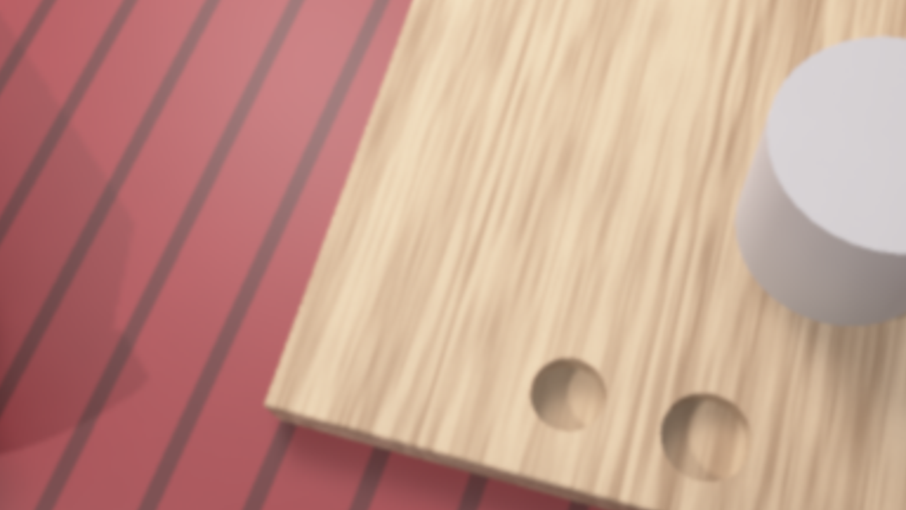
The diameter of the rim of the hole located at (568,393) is 1.6cm.
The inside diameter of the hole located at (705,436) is 1.9cm.
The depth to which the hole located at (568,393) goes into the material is 0.8cm.
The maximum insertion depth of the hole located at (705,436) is 0.6cm.
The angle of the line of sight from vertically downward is 24 deg.
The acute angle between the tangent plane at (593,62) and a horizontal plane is 0 deg.
